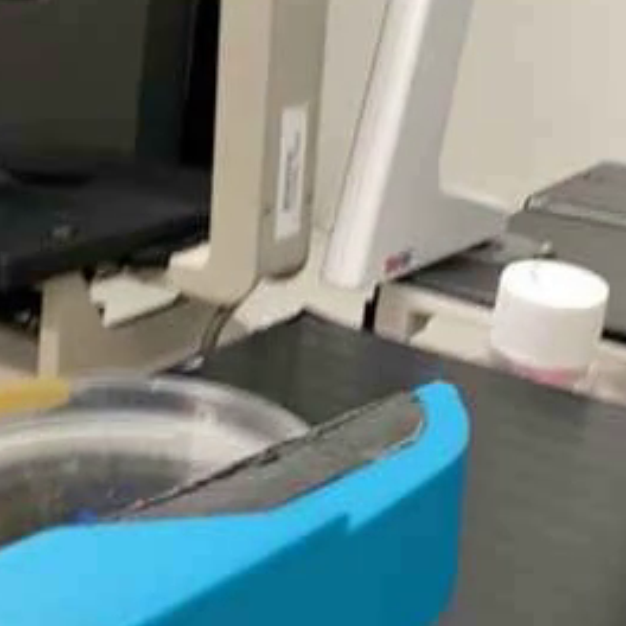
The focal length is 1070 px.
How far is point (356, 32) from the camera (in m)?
1.266
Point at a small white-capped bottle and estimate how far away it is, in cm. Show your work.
Position in the image: (551, 318)
Edges: (494, 307), (600, 333)
Span in the image = √((600 - 494)² + (333 - 307)²) = 109 px
Actual span ≈ 3.9 cm
Depth = focal length × actual span / span in the image = 1070 × 3.9 / 109 = 38.3 cm
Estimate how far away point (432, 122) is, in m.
0.453
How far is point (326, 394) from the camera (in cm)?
33.3
